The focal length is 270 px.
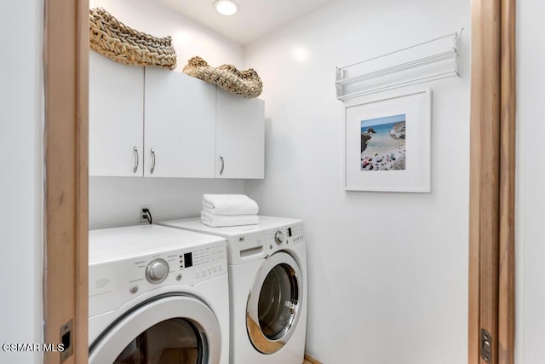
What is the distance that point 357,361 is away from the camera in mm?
1736

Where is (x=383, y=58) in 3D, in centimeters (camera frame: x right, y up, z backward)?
(67, 75, -164)

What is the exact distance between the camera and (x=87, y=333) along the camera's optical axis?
0.55m

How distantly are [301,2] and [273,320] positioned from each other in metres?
2.15

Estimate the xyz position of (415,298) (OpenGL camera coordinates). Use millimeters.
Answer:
(802, -656, -1525)

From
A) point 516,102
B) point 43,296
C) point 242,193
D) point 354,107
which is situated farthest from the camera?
point 242,193

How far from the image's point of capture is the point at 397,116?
1.57 m

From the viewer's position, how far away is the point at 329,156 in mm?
1889

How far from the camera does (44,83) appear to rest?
0.43 meters

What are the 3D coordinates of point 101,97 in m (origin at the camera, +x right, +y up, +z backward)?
(-0.85, 0.42, -1.36)

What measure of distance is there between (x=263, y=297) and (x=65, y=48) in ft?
5.10

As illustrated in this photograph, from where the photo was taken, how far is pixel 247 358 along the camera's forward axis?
143cm

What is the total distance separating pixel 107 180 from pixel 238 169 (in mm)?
840

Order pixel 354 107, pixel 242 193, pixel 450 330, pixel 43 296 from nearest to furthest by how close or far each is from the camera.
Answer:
pixel 43 296
pixel 450 330
pixel 354 107
pixel 242 193

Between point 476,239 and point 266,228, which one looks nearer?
point 476,239

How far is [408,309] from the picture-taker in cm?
155

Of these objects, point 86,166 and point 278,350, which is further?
point 278,350

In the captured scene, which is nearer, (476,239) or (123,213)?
(476,239)

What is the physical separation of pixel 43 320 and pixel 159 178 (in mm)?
1589

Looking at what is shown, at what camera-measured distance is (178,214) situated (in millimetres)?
2031

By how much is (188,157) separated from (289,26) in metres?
1.31

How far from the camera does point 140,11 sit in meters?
1.77

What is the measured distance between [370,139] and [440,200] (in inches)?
20.5
